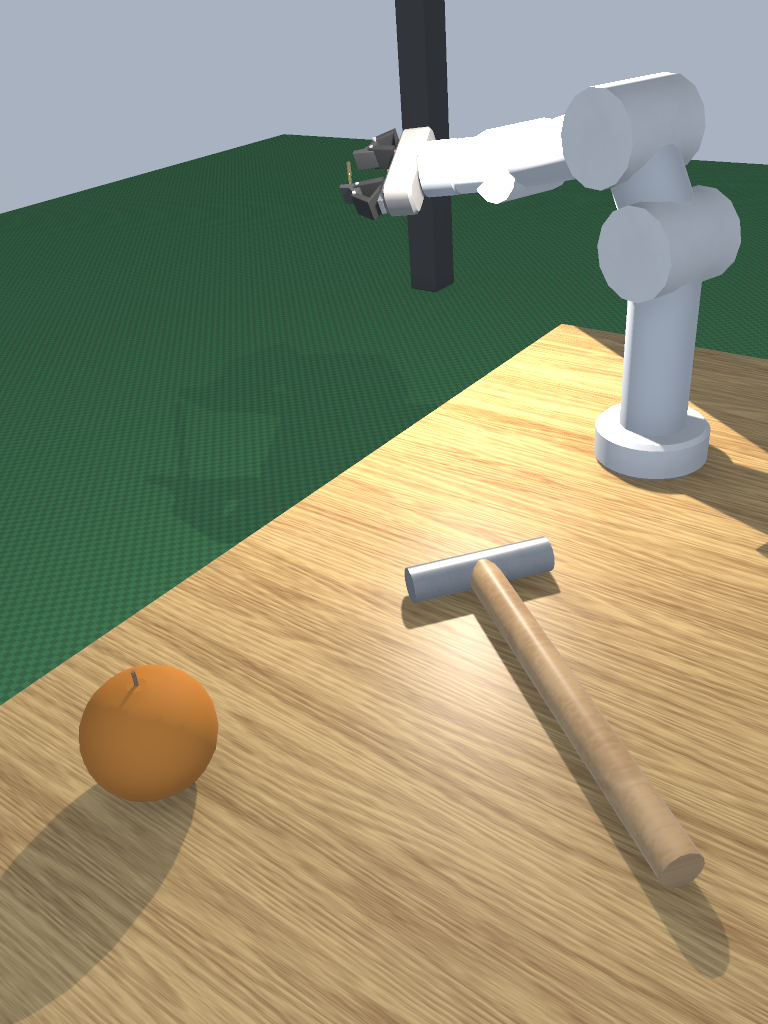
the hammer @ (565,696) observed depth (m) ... 0.559
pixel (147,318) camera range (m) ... 3.172
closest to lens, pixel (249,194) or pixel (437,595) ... pixel (437,595)
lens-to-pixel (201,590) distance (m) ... 0.721
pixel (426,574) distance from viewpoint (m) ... 0.676
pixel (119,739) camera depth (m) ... 0.504
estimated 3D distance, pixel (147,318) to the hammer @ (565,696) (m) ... 2.876
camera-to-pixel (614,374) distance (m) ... 1.009
